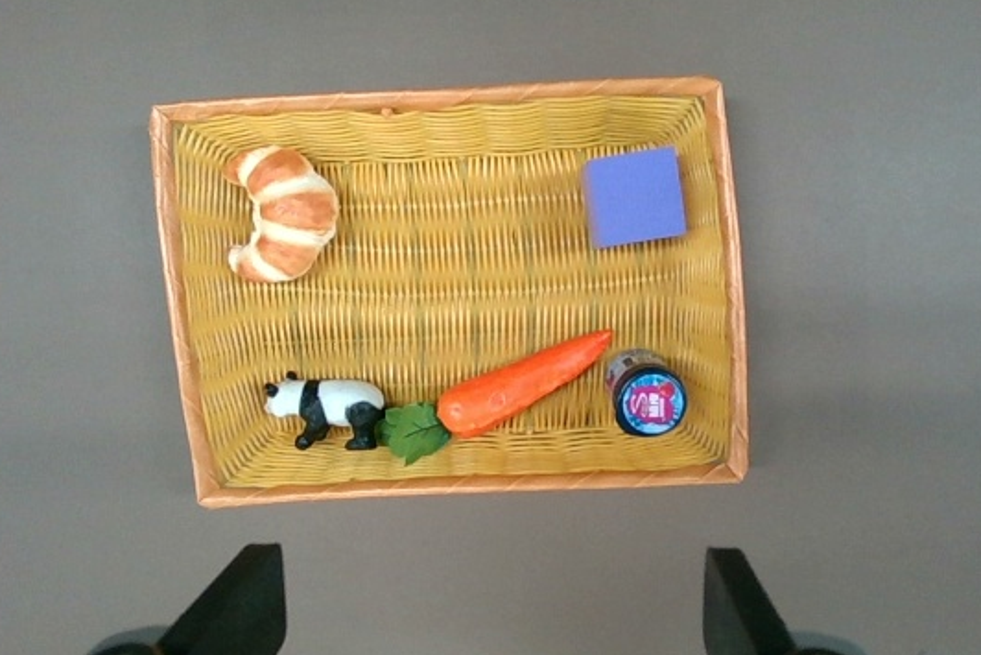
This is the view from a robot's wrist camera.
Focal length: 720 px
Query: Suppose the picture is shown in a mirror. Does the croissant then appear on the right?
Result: yes
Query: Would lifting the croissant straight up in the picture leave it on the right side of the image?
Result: no
